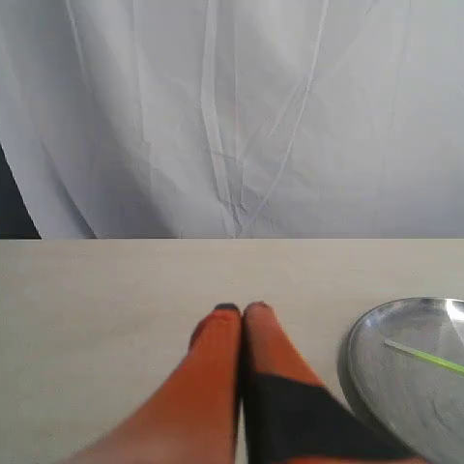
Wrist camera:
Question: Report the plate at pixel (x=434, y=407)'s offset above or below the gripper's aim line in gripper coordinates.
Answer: 23.7 centimetres down

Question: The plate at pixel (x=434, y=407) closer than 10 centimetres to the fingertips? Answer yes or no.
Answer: no

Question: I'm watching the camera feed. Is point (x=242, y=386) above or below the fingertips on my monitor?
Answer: below

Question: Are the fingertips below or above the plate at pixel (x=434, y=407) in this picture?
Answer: above

